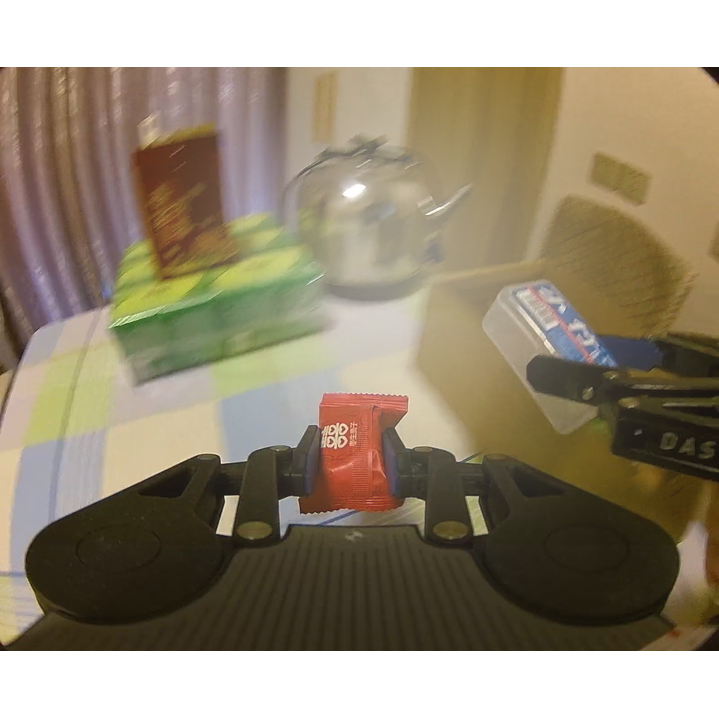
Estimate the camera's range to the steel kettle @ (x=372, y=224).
46.0 cm

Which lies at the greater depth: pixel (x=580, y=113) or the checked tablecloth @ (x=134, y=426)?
pixel (x=580, y=113)

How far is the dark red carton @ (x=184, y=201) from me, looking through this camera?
30.5 cm

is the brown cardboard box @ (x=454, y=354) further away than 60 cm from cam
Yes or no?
no

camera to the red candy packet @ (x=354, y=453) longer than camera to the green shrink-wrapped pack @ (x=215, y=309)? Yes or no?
no

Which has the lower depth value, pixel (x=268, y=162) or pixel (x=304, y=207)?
pixel (x=304, y=207)

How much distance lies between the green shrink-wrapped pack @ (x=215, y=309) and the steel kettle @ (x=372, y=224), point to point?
25.3 cm

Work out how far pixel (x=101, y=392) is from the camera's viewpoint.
33.6 cm

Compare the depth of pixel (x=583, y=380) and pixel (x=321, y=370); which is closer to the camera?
pixel (x=583, y=380)

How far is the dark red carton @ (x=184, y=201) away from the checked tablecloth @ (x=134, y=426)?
25.5 cm

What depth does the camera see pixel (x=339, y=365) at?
40.9 cm

